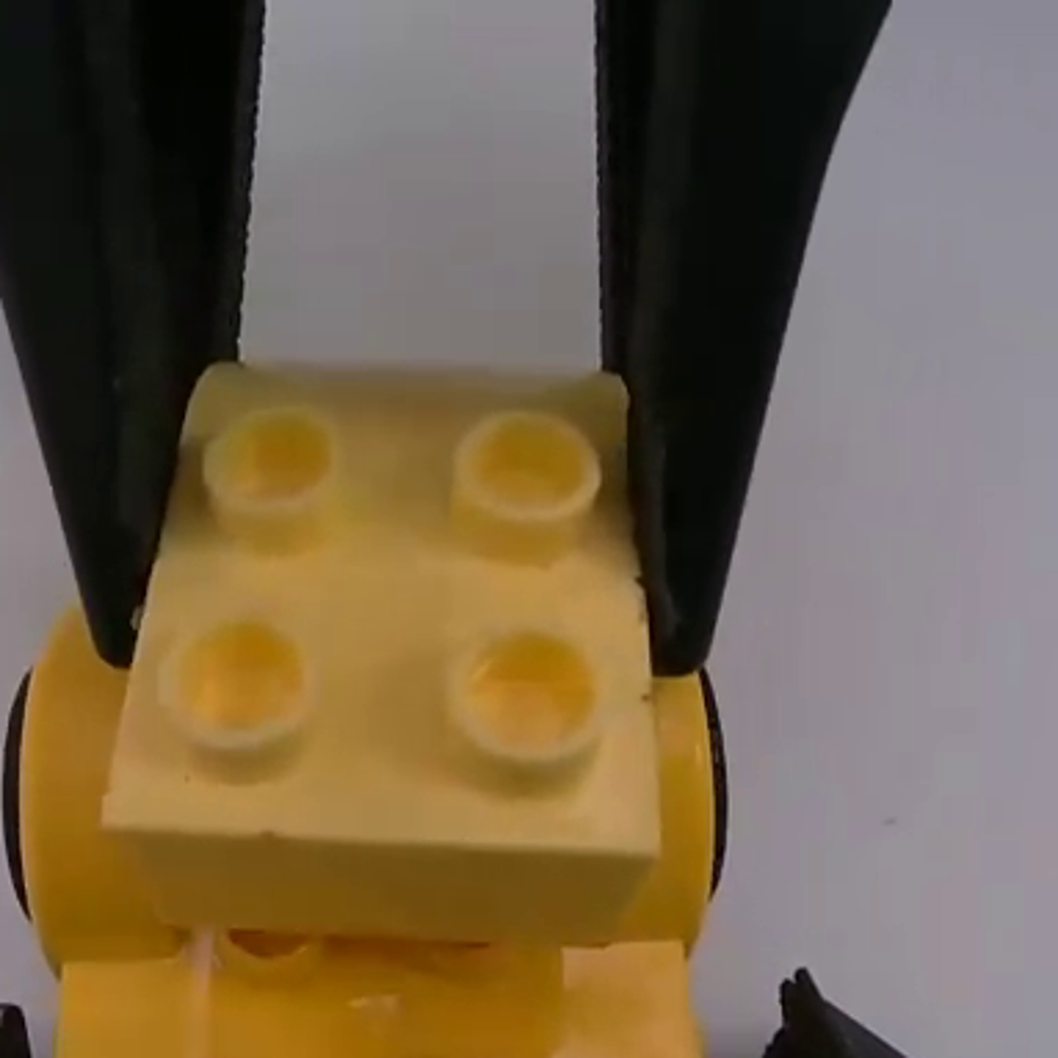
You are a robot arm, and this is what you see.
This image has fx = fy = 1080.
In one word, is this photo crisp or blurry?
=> Blurry
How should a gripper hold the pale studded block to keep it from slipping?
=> Firmly, by its opposite flat sides
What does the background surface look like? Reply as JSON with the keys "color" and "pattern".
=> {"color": "light grey", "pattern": "plain"}
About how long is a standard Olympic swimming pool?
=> A standard Olympic swimming pool is 50 metres long.
need width of the pale block at pixel (382, 636)
=> 3.4 cm
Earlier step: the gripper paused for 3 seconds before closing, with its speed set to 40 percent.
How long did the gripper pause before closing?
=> 3 seconds
